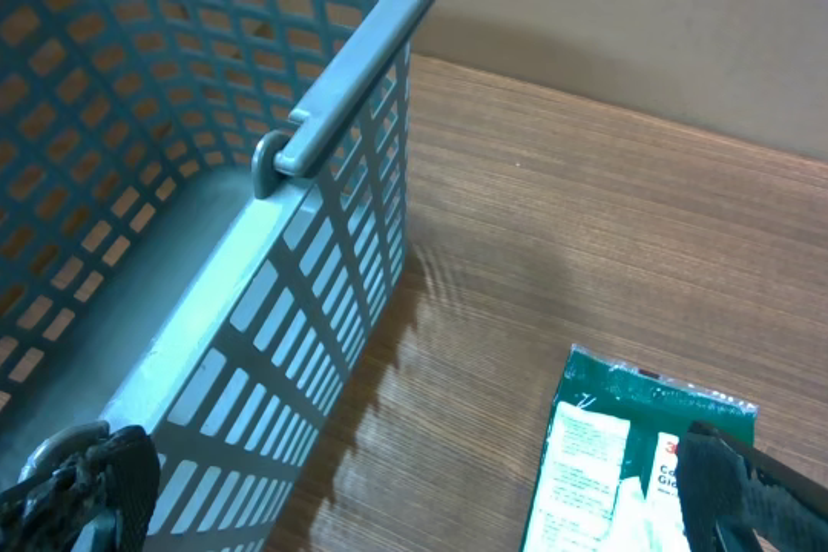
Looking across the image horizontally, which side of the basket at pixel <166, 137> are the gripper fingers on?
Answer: right
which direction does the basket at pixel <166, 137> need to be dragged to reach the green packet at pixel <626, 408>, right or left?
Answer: right
